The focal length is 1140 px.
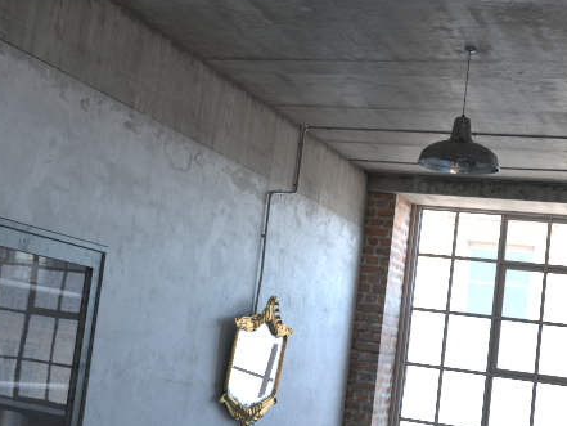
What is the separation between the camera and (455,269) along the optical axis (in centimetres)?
1272

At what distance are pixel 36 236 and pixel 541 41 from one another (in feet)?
11.0

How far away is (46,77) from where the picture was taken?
6.34m

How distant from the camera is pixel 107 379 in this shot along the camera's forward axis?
726cm

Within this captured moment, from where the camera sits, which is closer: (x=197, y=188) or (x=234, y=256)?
(x=197, y=188)

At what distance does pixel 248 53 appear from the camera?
26.1 ft

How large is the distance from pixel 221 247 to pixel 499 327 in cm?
465

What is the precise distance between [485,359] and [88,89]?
6.96 m

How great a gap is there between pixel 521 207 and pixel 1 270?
8029mm

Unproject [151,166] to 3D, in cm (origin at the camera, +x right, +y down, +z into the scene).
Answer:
(-89, -31, 762)

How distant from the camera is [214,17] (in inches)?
283

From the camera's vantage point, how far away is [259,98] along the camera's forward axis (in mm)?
9310

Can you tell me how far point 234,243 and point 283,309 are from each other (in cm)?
135

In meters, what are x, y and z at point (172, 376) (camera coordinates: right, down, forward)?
(-0.79, 1.17, 8.17)

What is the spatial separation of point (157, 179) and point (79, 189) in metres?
1.03

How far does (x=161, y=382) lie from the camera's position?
800cm

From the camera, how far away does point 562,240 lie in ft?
40.7

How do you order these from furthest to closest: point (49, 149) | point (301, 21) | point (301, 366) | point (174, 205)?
point (301, 366) > point (174, 205) > point (301, 21) > point (49, 149)

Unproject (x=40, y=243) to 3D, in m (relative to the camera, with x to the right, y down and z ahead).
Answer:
(-1.15, 0.15, 5.34)

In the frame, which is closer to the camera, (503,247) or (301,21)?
(301,21)

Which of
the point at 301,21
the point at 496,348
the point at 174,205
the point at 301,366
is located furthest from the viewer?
the point at 496,348

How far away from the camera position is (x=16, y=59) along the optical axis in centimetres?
605
